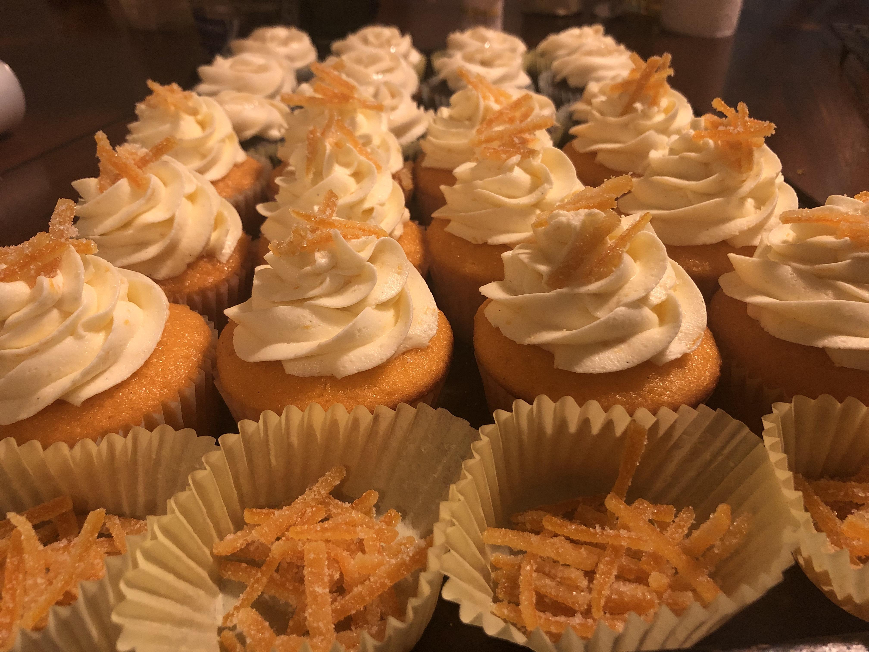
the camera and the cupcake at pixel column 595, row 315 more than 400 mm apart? No
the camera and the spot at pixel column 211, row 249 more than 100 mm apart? Yes
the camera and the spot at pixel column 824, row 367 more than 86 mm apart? Yes
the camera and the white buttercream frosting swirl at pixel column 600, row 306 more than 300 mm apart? No
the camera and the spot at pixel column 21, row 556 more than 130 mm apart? Yes
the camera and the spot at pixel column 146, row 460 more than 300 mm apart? No
